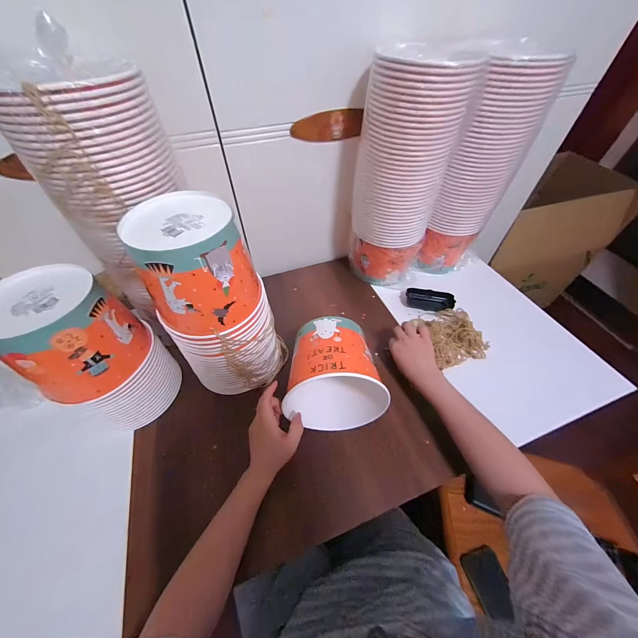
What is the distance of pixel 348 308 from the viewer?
2.132ft

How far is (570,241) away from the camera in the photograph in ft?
4.810

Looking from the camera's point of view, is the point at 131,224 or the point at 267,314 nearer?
the point at 131,224

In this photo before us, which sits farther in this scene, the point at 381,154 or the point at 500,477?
the point at 381,154

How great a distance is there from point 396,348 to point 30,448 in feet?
2.150

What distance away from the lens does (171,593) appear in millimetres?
315

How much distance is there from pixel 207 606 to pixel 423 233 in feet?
2.314

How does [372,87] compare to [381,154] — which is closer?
[372,87]

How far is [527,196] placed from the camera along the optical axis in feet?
2.861

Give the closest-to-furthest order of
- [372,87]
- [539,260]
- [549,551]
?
1. [549,551]
2. [372,87]
3. [539,260]

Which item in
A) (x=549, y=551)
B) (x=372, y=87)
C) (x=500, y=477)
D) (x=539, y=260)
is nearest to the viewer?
(x=549, y=551)

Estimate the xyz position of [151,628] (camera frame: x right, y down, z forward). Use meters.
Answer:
(-0.185, 0.340, 0.297)

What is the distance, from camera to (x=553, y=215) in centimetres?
147.2

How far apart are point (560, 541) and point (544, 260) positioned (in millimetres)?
1844

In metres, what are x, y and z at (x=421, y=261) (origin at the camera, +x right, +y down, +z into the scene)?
(0.274, -0.153, 0.721)

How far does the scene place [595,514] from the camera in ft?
2.326

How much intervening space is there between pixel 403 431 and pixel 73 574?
2.049ft

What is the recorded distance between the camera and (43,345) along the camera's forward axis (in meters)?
0.308

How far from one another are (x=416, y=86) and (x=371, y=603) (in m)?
0.793

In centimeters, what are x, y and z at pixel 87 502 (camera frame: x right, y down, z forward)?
(-42.8, 33.9, 49.9)

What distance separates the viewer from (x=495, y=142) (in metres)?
0.482

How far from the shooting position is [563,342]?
0.609 meters

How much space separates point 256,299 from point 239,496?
280mm
